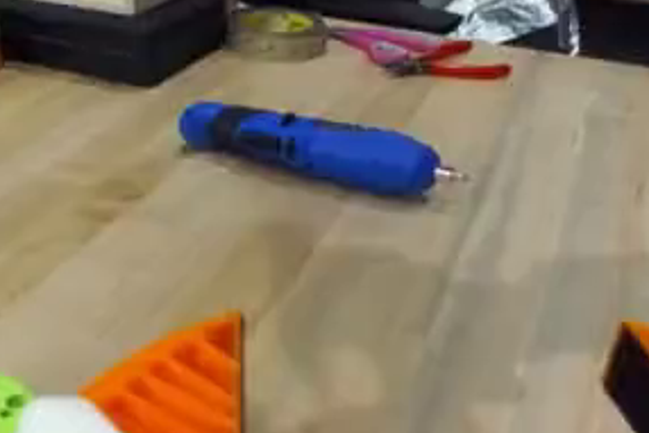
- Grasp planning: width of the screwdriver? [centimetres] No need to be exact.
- 4 cm
